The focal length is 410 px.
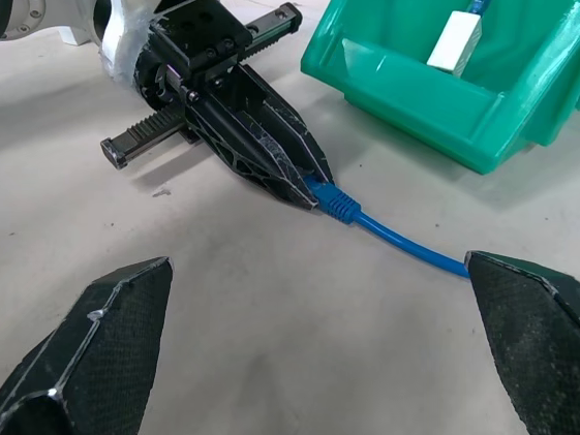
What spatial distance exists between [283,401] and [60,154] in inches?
6.67

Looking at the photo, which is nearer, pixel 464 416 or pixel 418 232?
pixel 464 416

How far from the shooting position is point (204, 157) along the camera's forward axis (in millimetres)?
198

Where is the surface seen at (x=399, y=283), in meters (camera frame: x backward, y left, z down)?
(-0.147, -0.039, 0.024)

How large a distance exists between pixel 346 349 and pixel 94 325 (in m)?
0.086

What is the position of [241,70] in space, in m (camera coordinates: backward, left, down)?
(-0.190, 0.023, -0.068)

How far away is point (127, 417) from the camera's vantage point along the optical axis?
0.072 meters

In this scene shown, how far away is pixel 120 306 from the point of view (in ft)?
0.239

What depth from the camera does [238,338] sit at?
0.435 feet

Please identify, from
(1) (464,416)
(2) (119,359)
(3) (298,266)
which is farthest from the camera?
(3) (298,266)

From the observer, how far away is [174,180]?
0.187 metres

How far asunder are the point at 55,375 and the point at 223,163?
0.476 ft

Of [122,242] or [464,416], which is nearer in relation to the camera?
[464,416]

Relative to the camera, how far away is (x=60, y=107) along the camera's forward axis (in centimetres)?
23.9

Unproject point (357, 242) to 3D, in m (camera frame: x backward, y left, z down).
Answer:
(-0.161, -0.026, 0.010)

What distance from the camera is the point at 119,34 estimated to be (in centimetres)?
16.7

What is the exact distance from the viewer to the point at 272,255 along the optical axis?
156 mm

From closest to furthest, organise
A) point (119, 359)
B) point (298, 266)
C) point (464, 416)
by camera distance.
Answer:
point (119, 359), point (464, 416), point (298, 266)

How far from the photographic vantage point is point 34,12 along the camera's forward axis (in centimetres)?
19.2

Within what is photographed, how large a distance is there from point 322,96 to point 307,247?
11.2 cm

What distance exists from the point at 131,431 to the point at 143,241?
0.100 meters

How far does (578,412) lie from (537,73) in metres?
0.127

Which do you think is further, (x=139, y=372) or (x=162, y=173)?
(x=162, y=173)
